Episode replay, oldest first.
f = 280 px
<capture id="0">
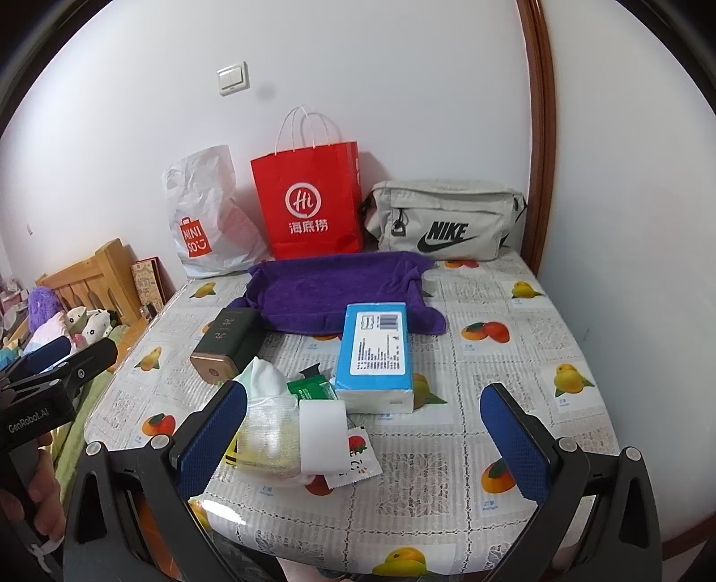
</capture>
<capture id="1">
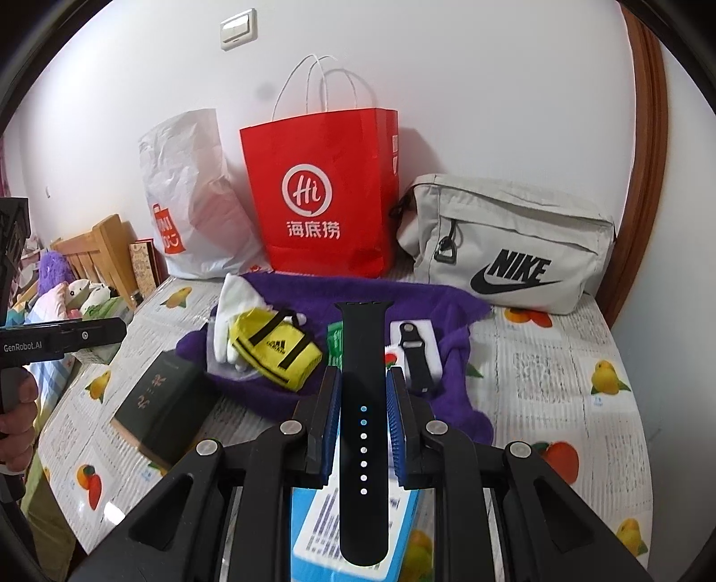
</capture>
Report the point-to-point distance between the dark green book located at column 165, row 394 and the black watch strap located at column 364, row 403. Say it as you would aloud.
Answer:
nine inches
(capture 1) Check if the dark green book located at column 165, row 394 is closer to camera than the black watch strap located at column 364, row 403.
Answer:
no
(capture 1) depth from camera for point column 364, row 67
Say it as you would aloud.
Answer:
thirteen inches
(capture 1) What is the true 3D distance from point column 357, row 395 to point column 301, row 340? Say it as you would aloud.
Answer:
nine inches
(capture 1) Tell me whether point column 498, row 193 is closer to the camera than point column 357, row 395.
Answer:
no
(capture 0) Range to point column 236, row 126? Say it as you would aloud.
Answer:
twenty-three inches
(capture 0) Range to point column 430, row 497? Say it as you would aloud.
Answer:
nine inches
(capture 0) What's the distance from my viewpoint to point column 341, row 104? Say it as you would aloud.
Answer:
twenty-two inches
